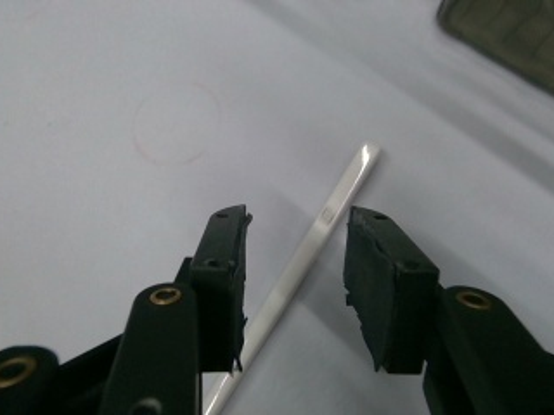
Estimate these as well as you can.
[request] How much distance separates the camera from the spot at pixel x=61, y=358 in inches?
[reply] 5.4
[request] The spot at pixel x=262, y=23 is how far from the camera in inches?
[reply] 6.4
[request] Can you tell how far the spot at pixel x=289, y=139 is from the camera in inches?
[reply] 5.9
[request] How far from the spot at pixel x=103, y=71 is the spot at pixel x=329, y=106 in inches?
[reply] 4.1
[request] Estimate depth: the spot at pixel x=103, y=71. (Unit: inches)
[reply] 6.6
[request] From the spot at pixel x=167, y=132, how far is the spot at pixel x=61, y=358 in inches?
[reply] 3.9
